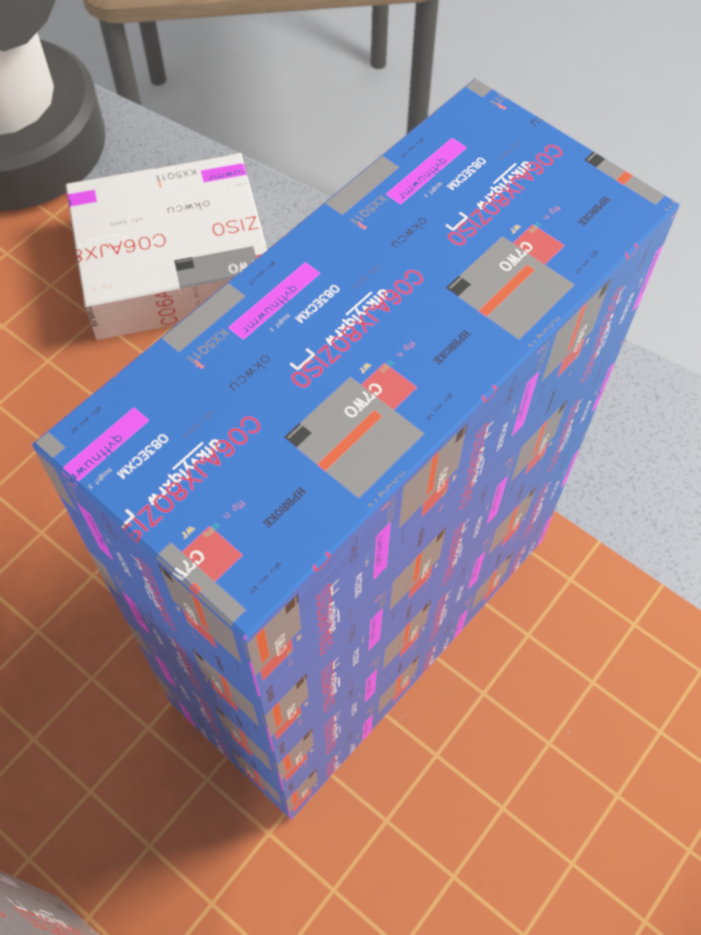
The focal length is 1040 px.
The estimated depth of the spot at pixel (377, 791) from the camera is 39.9 cm.
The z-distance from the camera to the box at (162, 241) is 49.0 cm.
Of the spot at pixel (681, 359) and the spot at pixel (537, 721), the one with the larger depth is the spot at pixel (681, 359).
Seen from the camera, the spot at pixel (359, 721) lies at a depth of 37.4 cm.
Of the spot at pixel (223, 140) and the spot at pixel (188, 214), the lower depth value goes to the spot at pixel (188, 214).
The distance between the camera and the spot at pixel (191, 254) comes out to 48.6 cm.
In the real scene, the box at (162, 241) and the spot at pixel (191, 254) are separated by 1.6 cm, point to point.
